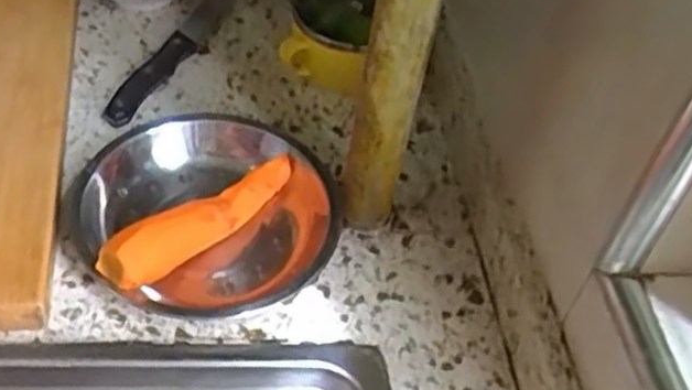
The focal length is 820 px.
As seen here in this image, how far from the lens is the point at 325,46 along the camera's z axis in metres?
0.61

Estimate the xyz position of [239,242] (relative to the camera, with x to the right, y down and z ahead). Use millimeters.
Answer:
(-69, 31, 528)

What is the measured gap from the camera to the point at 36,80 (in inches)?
22.65

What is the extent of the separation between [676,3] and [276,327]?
0.50 m

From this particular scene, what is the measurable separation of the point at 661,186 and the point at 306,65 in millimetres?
314

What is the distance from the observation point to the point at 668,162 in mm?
370

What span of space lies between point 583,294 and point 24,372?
0.30 m

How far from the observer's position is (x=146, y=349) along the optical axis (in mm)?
467

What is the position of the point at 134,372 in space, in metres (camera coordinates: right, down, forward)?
(-0.121, 0.102, 0.464)

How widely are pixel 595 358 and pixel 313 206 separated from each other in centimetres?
19.3

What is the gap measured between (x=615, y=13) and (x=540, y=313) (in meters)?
0.44

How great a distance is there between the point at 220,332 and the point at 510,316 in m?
0.17

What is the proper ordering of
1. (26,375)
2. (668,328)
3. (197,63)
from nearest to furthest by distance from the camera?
1. (668,328)
2. (26,375)
3. (197,63)

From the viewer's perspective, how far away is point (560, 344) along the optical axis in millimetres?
454

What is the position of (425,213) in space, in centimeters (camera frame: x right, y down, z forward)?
(5.2, 1.2, 56.9)

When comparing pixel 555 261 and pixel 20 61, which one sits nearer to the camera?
pixel 555 261

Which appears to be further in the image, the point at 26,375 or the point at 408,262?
the point at 408,262

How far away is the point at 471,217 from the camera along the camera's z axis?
22.08 inches

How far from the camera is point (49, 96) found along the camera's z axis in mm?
570

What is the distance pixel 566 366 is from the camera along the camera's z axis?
0.45 m

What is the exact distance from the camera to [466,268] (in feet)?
1.78

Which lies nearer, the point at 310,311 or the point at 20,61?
the point at 310,311

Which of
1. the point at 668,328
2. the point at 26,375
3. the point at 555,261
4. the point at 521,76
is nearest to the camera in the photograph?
the point at 668,328
